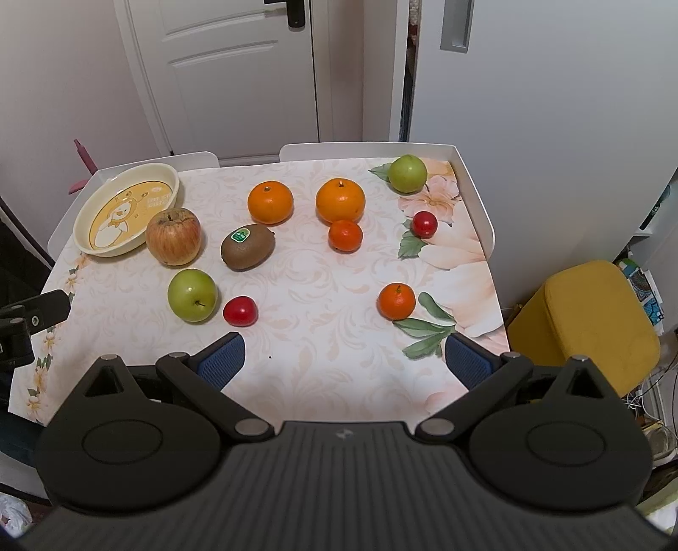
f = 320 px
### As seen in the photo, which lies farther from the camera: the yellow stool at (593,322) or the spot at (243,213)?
the yellow stool at (593,322)

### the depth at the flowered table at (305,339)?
0.301m

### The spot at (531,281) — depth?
0.916m

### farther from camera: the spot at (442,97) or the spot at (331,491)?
the spot at (442,97)

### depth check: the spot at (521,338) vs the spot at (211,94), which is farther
the spot at (211,94)

